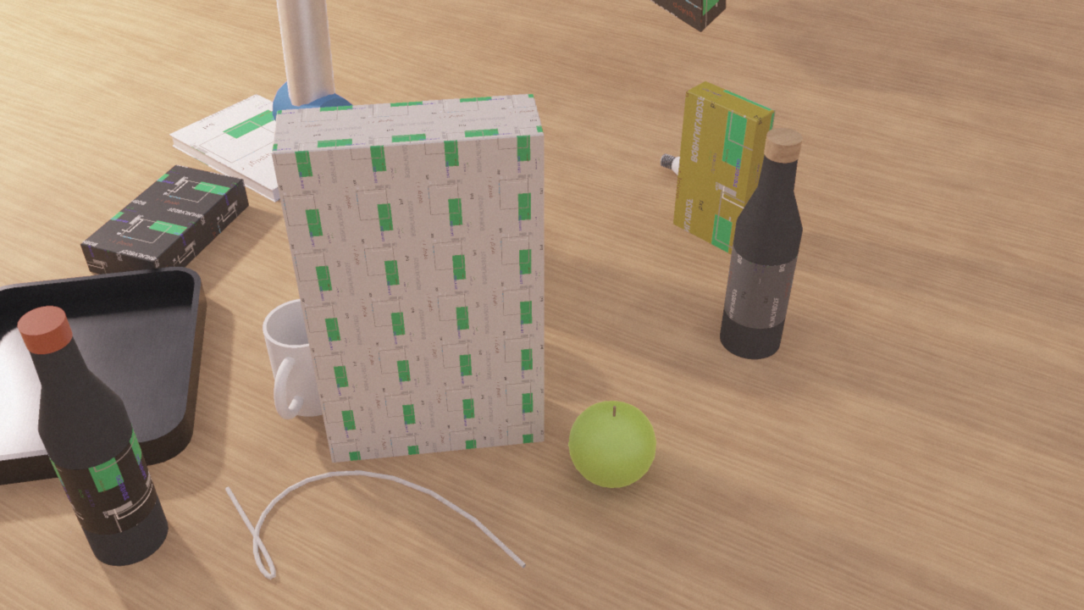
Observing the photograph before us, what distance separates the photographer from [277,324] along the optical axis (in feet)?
3.050

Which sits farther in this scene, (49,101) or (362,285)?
(49,101)

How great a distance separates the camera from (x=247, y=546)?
0.825 m

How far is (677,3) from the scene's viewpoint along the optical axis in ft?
4.526

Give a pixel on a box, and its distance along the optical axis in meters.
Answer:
(167, 222), 1.110 meters

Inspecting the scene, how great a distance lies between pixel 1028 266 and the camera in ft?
3.641

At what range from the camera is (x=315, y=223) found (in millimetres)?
734

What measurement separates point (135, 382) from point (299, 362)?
0.189 m

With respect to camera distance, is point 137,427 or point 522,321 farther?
point 137,427

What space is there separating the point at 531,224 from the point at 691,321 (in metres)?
0.331

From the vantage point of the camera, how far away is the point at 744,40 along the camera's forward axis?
154.4cm

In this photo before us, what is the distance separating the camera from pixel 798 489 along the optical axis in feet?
2.854

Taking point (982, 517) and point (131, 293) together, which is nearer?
point (982, 517)

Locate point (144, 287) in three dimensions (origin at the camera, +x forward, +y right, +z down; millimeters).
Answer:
(1065, -415, -18)

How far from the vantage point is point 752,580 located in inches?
31.46

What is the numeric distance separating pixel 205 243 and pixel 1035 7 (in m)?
1.333

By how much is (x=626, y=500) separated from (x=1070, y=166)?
31.00 inches

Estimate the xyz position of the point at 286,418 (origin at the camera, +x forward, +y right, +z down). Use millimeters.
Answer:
(896, -224, 100)
